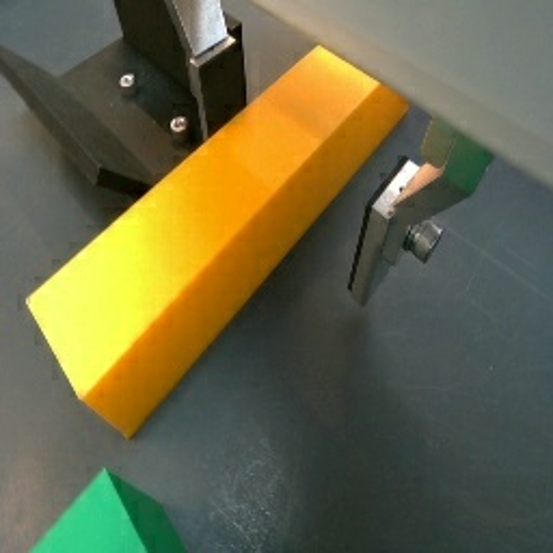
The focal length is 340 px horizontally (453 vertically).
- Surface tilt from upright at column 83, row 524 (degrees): 90
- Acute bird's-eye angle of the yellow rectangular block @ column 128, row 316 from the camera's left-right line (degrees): 47
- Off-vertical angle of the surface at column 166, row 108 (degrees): 90
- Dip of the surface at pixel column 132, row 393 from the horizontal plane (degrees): 90
